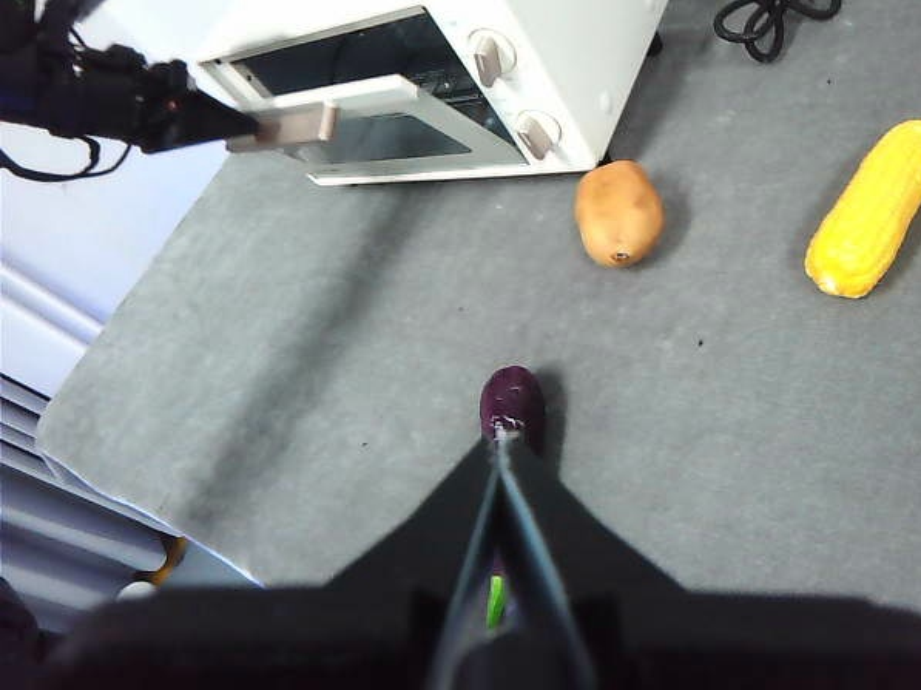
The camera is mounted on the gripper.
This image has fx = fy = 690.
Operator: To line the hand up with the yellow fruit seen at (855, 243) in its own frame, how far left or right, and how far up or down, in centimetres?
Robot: Right: 20.3 cm and down: 3.4 cm
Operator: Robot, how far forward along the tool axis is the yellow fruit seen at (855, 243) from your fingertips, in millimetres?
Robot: Around 277 mm
